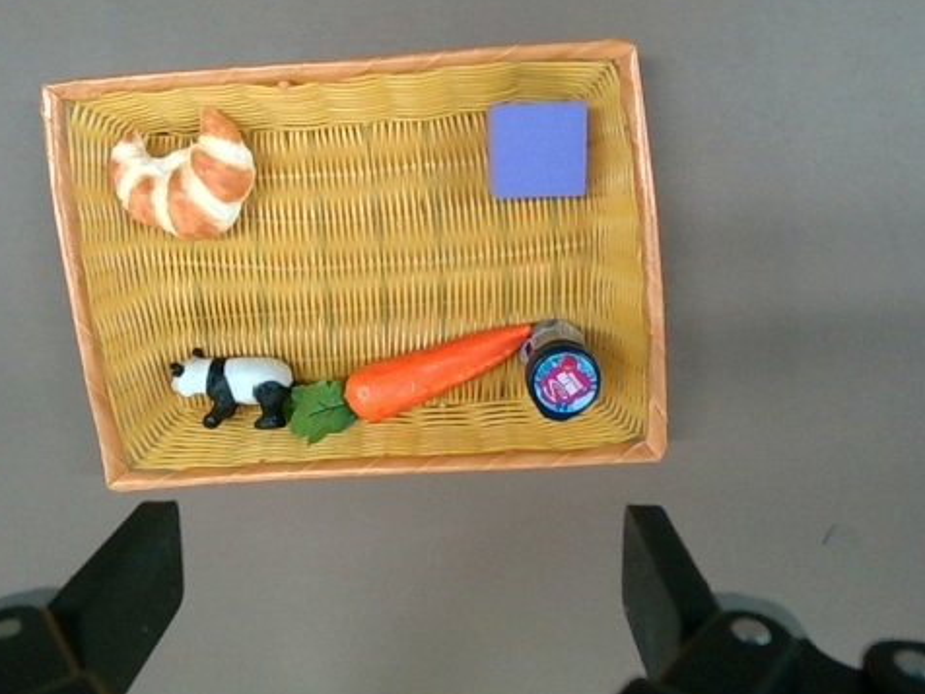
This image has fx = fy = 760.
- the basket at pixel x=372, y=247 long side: 0.394 m.
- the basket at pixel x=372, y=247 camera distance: 0.559 m.
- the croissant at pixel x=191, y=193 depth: 0.509 m.
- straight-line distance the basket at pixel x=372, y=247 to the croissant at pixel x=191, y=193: 0.132 m.
